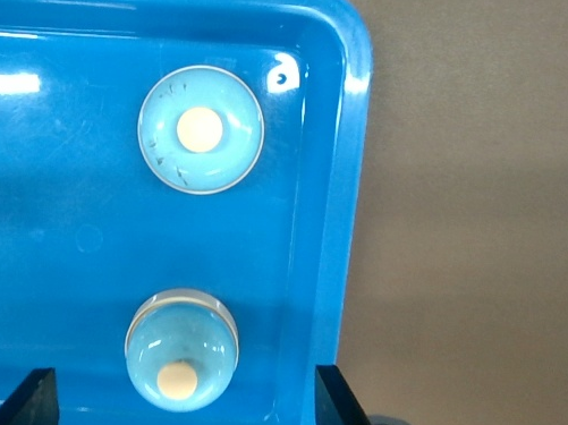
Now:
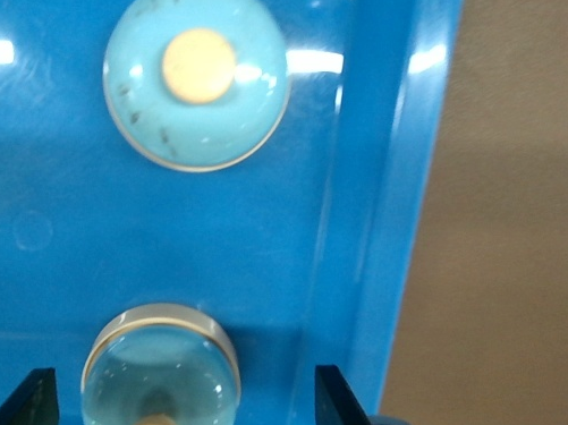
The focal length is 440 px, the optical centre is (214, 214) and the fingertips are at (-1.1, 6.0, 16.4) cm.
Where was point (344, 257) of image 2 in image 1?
[307, 250]
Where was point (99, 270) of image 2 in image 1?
[136, 264]
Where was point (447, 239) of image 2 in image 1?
[387, 236]
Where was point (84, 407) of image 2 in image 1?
[128, 360]
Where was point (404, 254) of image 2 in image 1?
[345, 246]
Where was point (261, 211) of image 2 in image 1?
[250, 219]
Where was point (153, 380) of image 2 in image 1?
[176, 339]
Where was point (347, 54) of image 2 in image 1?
[303, 109]
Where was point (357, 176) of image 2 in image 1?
[313, 193]
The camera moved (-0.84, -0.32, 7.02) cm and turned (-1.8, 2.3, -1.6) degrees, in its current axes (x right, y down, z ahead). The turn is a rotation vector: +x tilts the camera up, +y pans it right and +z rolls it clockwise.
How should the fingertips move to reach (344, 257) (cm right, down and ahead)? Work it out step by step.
In image 1: (307, 250)
Lens distortion: small
Without the rotation = (307, 250) rotated by (1.8, -2.3, 1.6) degrees = (288, 238)
Disparity in x = 288 - 344 = -56 px
Pixels from centre = 288 - 214 = 74 px
Depth = (focal length * move right - pixels from centre * move ahead) / disparity = (440 * (-0.84) - 74 * 7.02) / (-56) = (-369.6 - 519.48) / (-56) = -889.08 / (-56) = 15.9 cm
Right of the camera = (x - centre x) * depth / focal length = (344 - 214) * 15.9 / 440 = 4.7 cm
Down from the camera = (y - centre y) * depth / focal length = (257 - 214) * 15.9 / 440 = 1.6 cm
From the fingertips = (right, down, depth) - fingertips = (4.7, 1.6, 15.9) - (-1.1, 6.0, 16.4) = (5.8, -4.4, -0.5) cm
Would closing now pinch that exact spot? no
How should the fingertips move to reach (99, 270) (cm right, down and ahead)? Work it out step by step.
In image 1: (136, 264)
Lens distortion: small
Without the rotation = (136, 264) rotated by (1.8, -2.3, 1.6) degrees = (117, 248)
Disparity in y = 248 - 270 = -22 px
Pixels from centre = 248 - 214 = 34 px
Depth = (focal length * move down - pixels from centre * move ahead) / disparity = (440 * (-0.32) - 34 * 7.02) / (-22) = (-140.8 - 238.68) / (-22) = -379.48 / (-22) = 17.2 cm
Right of the camera = (x - centre x) * depth / focal length = (99 - 214) * 17.2 / 440 = -4.5 cm
Down from the camera = (y - centre y) * depth / focal length = (270 - 214) * 17.2 / 440 = 2.2 cm
From the fingertips = (right, down, depth) - fingertips = (-4.5, 2.2, 17.2) - (-1.1, 6.0, 16.4) = (-3.4, -3.8, 0.8) cm
Would closing now pinch that exact spot? no
